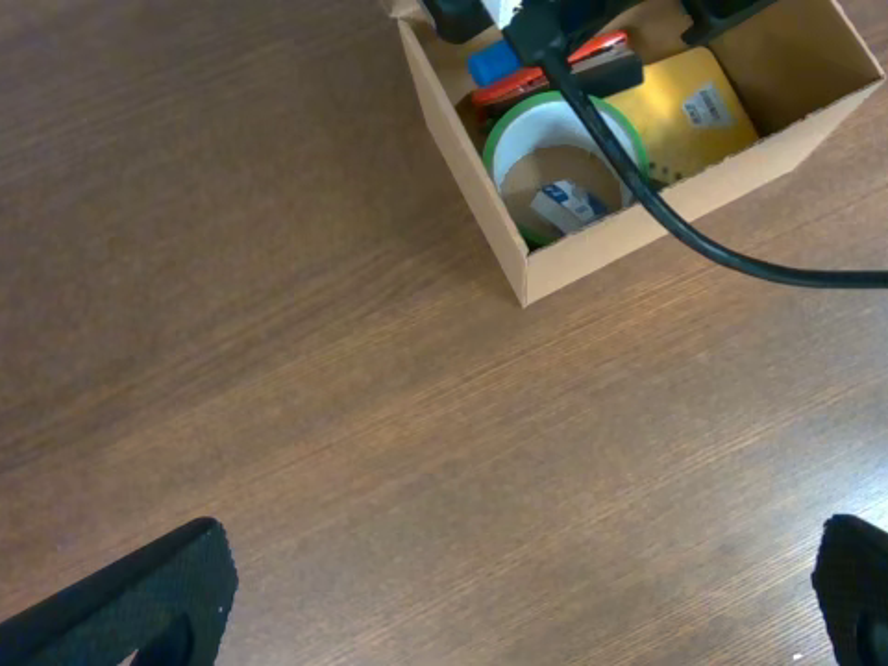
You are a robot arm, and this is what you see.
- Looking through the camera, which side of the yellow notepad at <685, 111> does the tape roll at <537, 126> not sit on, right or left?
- right
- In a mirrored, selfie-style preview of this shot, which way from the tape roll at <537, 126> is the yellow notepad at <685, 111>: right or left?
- left
